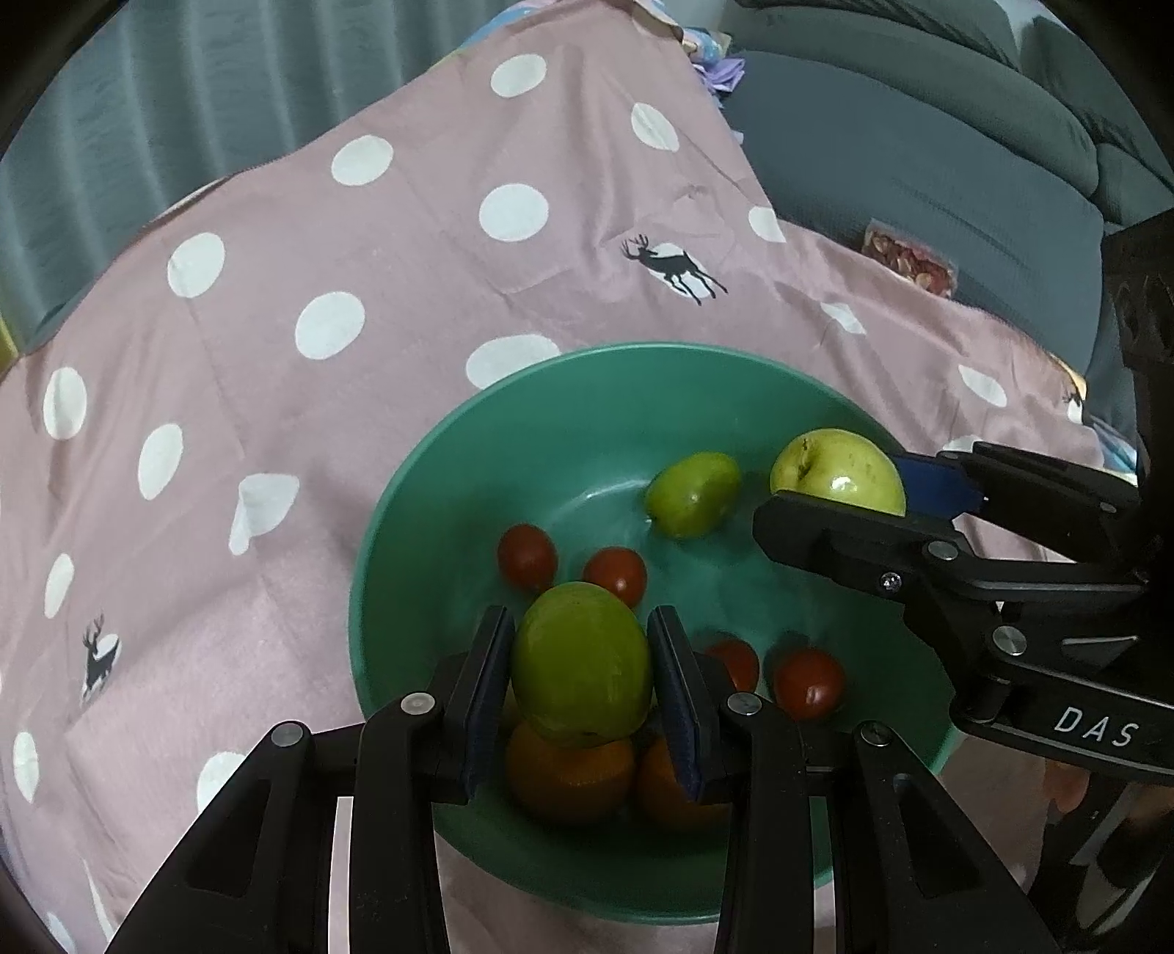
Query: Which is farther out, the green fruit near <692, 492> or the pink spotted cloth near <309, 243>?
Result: Probably the pink spotted cloth.
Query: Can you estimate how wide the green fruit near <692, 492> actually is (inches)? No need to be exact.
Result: 2 in
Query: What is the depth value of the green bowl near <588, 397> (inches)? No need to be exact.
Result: Roughly 8 in.
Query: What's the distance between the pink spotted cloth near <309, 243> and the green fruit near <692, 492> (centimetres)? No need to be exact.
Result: It comes to 41 cm.
